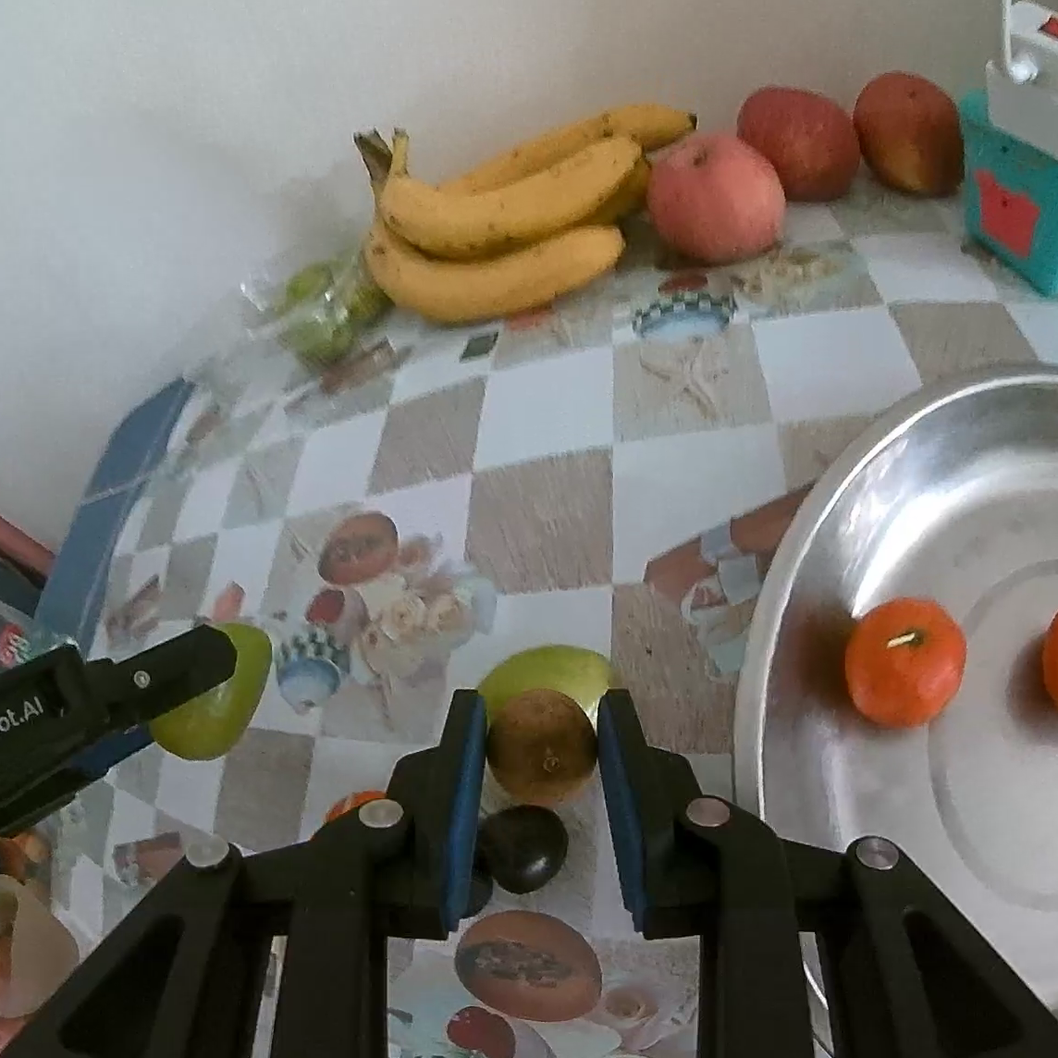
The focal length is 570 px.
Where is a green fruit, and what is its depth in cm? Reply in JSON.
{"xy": [547, 670], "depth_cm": 16.1}
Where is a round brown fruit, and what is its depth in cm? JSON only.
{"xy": [543, 749], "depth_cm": 11.3}
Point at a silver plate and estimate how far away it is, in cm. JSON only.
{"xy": [954, 481], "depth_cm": 15.1}
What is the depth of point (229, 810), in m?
0.229
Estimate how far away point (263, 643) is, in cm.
17.8
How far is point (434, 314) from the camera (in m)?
0.308
